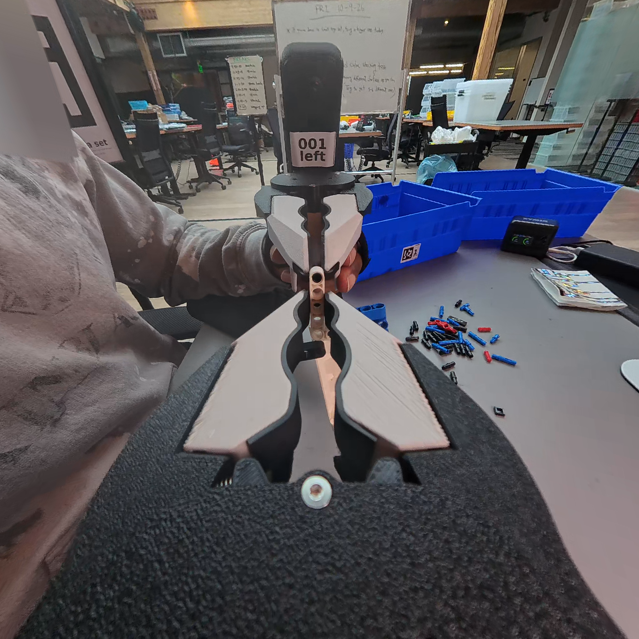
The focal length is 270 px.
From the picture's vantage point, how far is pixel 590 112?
4002 millimetres

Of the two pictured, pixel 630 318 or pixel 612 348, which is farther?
pixel 630 318

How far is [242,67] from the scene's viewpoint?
186.8 cm

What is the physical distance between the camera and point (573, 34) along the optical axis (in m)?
4.313

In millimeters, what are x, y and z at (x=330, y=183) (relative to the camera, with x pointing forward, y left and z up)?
(216, -9, 110)

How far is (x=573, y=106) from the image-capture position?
13.798 feet

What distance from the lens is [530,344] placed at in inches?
12.81

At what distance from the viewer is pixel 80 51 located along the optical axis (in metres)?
0.499

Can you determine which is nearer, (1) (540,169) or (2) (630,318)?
(2) (630,318)

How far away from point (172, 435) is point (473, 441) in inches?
2.89

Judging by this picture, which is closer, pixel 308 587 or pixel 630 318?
pixel 308 587

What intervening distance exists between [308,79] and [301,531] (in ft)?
0.834

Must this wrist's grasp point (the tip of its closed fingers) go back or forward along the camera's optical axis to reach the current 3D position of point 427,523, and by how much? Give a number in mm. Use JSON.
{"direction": "back", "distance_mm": 105}

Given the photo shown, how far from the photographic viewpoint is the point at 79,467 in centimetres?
19.7

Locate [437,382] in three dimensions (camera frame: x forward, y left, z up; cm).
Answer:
(8.1, -3.6, -1.9)

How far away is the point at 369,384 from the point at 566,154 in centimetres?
661.9

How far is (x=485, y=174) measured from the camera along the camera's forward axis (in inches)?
26.64

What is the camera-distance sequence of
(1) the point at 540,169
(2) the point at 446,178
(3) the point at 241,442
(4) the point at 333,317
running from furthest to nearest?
(1) the point at 540,169, (2) the point at 446,178, (4) the point at 333,317, (3) the point at 241,442

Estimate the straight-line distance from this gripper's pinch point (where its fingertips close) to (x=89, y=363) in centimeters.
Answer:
19.6

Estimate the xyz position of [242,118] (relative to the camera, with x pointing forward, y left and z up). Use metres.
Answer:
(4.747, 1.370, 3.562)

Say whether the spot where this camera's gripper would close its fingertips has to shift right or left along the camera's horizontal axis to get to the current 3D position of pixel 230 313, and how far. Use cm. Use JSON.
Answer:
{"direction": "left", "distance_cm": 12.5}

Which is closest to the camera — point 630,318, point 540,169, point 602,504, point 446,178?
point 602,504

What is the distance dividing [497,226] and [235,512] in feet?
2.236

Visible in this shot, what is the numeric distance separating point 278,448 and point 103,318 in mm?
248

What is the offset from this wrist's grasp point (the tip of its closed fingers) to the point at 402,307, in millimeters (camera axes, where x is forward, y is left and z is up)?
(246, -123, 4)

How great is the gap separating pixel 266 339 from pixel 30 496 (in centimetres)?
20.1

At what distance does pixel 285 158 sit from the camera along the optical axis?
2.283m
